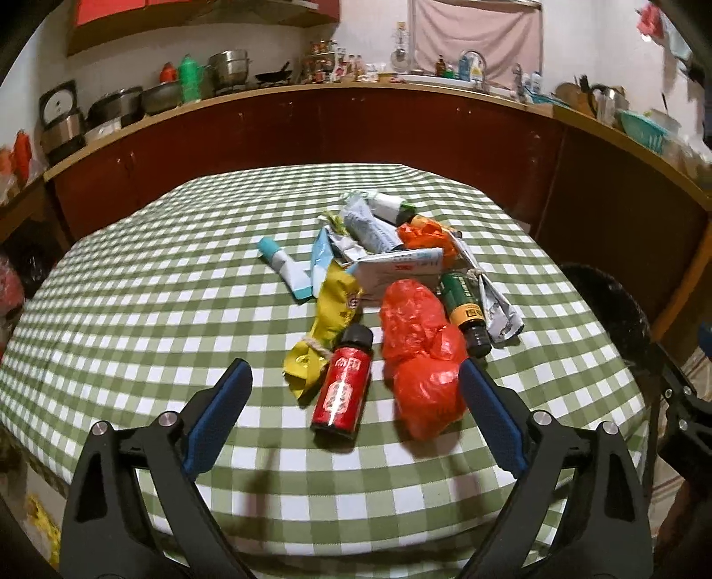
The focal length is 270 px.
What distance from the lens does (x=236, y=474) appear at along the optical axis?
11.8cm

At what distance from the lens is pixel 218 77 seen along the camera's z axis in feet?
3.94

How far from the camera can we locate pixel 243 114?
4.069 feet

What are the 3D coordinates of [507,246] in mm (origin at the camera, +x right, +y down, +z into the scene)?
(168, -47, 273)

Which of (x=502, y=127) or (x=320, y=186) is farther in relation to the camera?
(x=502, y=127)

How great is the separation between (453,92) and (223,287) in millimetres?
1741

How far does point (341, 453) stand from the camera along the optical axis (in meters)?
0.13

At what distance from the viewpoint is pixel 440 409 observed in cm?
11.9

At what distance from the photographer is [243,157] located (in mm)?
1368

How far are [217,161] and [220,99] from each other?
349 mm

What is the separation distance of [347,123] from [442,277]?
1.96m

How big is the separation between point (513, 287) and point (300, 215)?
0.26 meters

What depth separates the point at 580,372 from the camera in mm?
155

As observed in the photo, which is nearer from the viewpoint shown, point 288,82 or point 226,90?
point 226,90

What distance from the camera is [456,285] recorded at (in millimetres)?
200

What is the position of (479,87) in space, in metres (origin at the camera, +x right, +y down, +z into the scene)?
(0.935, -1.527, 1.526)

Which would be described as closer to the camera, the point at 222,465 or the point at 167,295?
the point at 222,465
